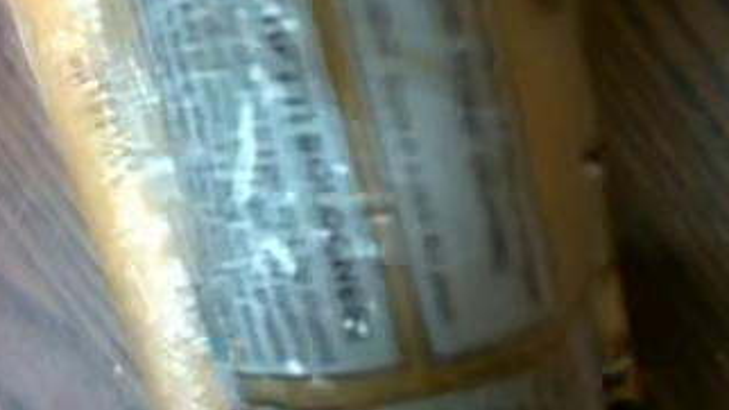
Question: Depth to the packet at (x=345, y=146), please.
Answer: 6.5 centimetres

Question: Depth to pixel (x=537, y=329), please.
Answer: 6.9 centimetres

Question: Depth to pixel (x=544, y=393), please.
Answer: 7.0 centimetres

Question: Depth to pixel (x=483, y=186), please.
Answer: 6.6 centimetres

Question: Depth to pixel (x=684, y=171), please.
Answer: 9.3 centimetres

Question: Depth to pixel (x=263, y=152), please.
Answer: 6.7 centimetres

